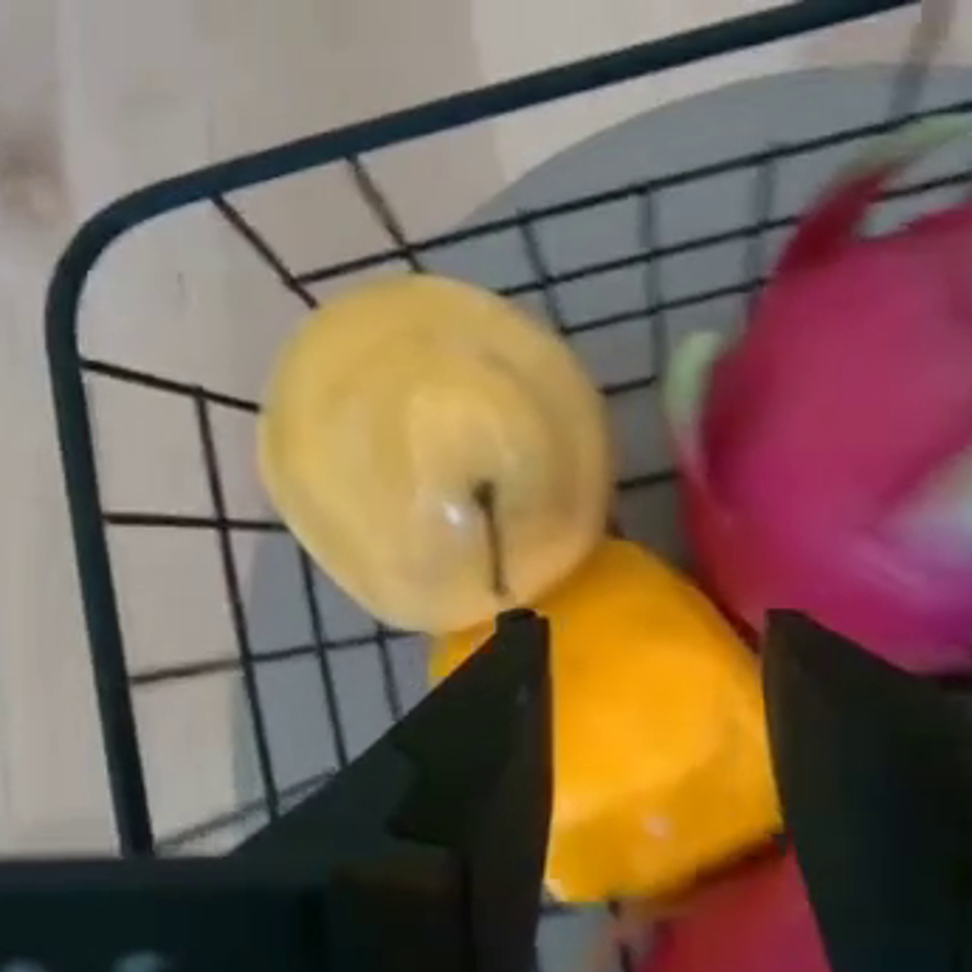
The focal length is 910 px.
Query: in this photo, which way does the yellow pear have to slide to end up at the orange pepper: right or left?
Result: Right.
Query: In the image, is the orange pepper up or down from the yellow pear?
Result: Down.
